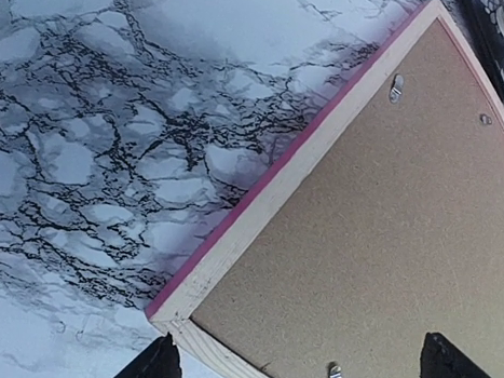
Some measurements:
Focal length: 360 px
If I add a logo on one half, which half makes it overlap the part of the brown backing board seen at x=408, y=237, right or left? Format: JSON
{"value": "right"}
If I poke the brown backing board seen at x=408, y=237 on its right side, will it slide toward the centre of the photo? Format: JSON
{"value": "yes"}
